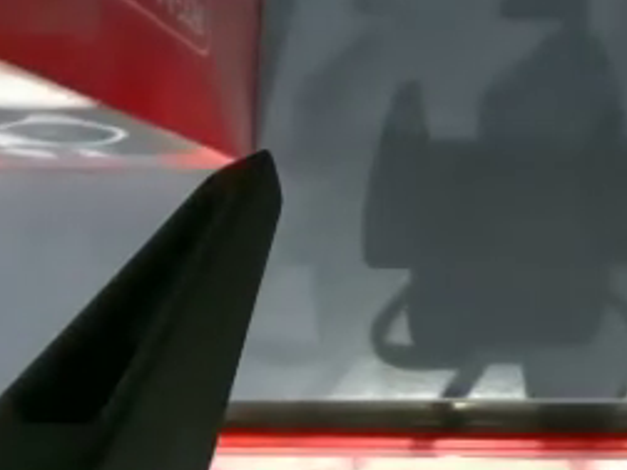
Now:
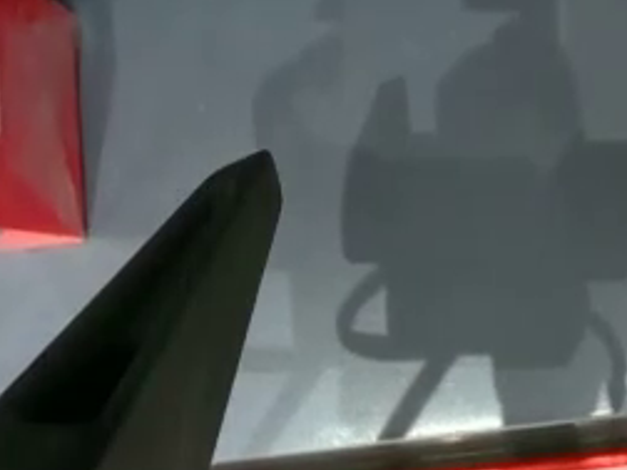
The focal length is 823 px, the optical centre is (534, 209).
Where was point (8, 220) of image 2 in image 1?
[205, 135]
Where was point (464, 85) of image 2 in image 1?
out of view
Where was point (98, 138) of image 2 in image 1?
[272, 69]
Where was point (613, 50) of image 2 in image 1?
out of view
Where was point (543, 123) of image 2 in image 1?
out of view
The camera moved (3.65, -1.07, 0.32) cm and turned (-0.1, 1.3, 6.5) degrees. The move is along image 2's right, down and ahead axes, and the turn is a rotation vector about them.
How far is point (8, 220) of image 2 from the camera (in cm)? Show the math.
Same point in image 1: (205, 135)
Lens distortion: small
Corrected for the turn = (205, 135) rotated by (0.1, -1.3, -6.5) degrees = (177, 172)
Disparity in x = 177 - 8 = 169 px
Pixels from centre = 177 - 534 = -357 px
Depth = (focal length * move right - pixels from centre * move ahead) / disparity = (823 * 3.65 - (-357) * 0.32) / 169 = (3003.95 - (-114.24)) / 169 = 3118.19 / 169 = 18.5 cm
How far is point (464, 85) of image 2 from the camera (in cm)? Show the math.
Same point in image 1: out of view, so can't triangulate
Estimated depth: about 22.5 cm
